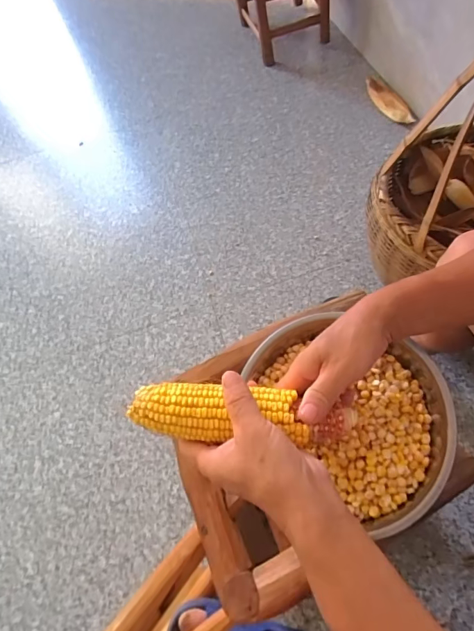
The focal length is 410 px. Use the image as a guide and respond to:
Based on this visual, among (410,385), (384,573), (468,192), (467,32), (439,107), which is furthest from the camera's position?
(467,32)

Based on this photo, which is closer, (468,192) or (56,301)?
(468,192)

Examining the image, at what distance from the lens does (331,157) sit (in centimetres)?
114.1

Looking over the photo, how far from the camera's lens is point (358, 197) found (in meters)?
1.06

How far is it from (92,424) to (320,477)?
2.245 feet

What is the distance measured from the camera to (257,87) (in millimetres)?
1302

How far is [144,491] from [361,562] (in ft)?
2.01

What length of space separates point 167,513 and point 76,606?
194mm

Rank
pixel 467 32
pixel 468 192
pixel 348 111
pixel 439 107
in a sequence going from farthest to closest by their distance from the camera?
pixel 348 111 > pixel 467 32 > pixel 468 192 > pixel 439 107

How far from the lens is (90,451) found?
2.879 feet

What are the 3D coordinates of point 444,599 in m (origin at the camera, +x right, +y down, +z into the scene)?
(0.339, 0.452, 0.669)

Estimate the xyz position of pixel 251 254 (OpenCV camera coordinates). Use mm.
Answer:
(44, -166, 1037)

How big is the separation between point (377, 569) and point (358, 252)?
0.79 m

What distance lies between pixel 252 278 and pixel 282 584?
68.5 centimetres

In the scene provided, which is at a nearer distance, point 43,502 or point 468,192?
point 468,192

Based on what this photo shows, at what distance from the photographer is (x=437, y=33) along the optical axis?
0.90 metres

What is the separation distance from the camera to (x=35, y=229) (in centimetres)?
117.4

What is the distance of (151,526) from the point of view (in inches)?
31.35

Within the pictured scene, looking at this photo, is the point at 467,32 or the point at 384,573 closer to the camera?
the point at 384,573

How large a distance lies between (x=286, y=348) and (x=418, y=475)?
7.63 inches

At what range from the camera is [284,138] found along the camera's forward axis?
1197mm

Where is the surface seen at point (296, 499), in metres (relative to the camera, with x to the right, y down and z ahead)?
(0.046, 0.132, 0.307)

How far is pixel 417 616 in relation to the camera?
0.28m
